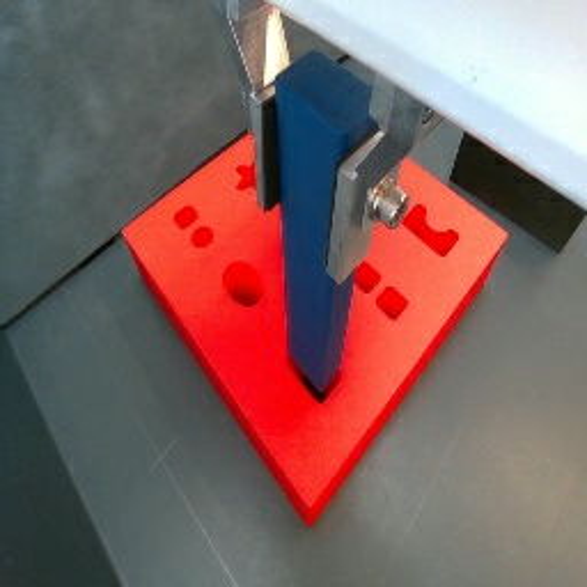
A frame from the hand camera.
Has the spot at (163, 49) got more than 0.89 m of space between it and the camera?
A: Yes
B: No
B: No

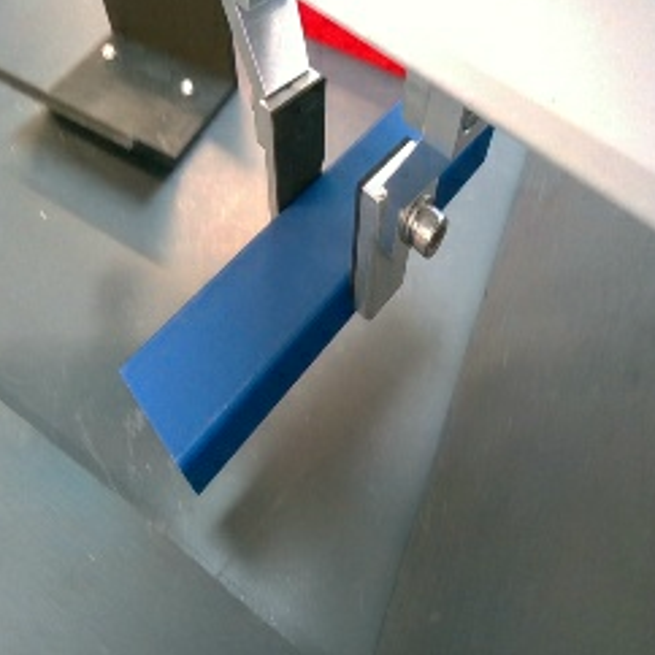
Has the spot at (437, 131) got more than 0.2 m of space between it and the camera?
A: No
B: Yes
A: No

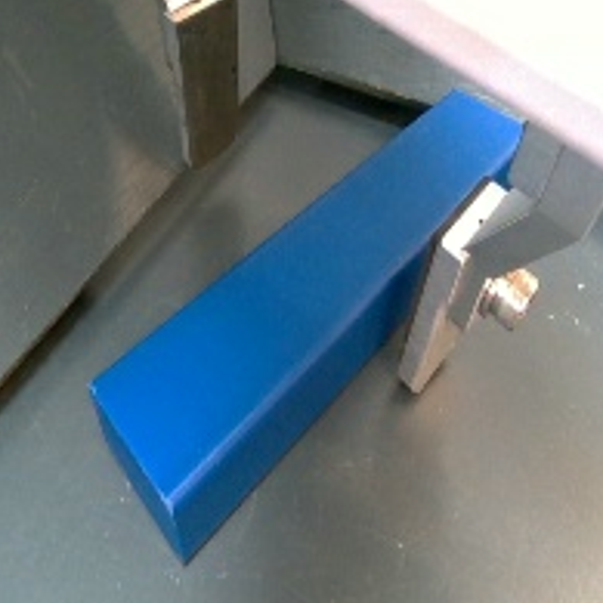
Has the spot at (422, 156) got more than 0.07 m of space between it and the camera?
A: No
B: Yes
B: Yes

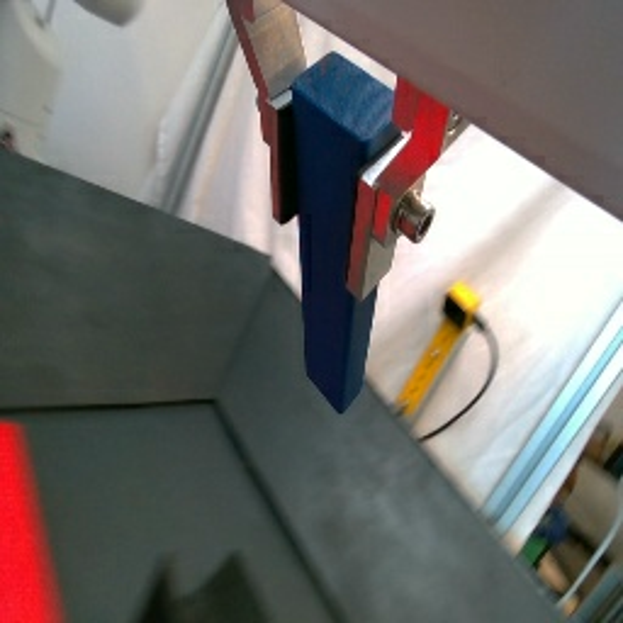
Has the spot at (144, 208) got more than 0.7 m of space between it and the camera?
A: No
B: Yes
A: No

